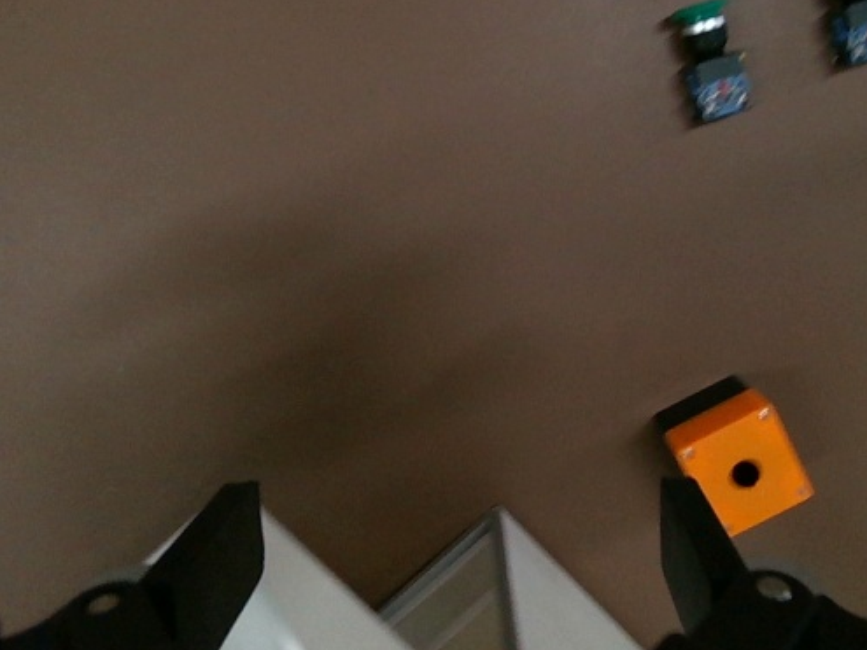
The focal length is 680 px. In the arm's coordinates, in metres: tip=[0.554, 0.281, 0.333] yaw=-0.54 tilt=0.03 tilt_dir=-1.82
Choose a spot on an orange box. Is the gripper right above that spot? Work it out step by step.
Orange box: at (740, 456)
Where the gripper would land: (483, 258)
Error right in the image ≈ 0.176 m
Error up in the image ≈ -0.134 m
Image right, in the arm's axes = (cos(yaw), sin(yaw)) = (cos(-0.54), sin(-0.54)) = (0.858, -0.514)
Image up, in the arm's axes = (-sin(yaw), cos(yaw)) = (0.514, 0.858)
Move = error right × image right + error up × image up = 0.176 × (0.858, -0.514) + (-0.134) × (0.514, 0.858) = (0.082, -0.205) m
Target = tip + move = (0.554, 0.281) + (0.082, -0.205) = (0.636, 0.076) m
Distance to move = √(0.082² + (-0.205)²) = 0.221 m
Lined up (within 0.02 m)? 0.221 ≥ 0.02, so no
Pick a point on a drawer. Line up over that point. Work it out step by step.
Drawer: at (522, 601)
Where the gripper would land: (483, 258)
Error right in the image ≈ 0.022 m
Error up in the image ≈ -0.202 m
Image right, in the arm's axes = (cos(yaw), sin(yaw)) = (cos(-0.54), sin(-0.54)) = (0.858, -0.514)
Image up, in the arm's axes = (-sin(yaw), cos(yaw)) = (0.514, 0.858)
Move = error right × image right + error up × image up = 0.022 × (0.858, -0.514) + (-0.202) × (0.514, 0.858) = (-0.085, -0.185) m
Target = tip + move = (0.554, 0.281) + (-0.085, -0.185) = (0.469, 0.096) m
Distance to move = √((-0.085)² + (-0.185)²) = 0.204 m
Lined up to begin with (within 0.02 m)? 0.204 ≥ 0.02, so no
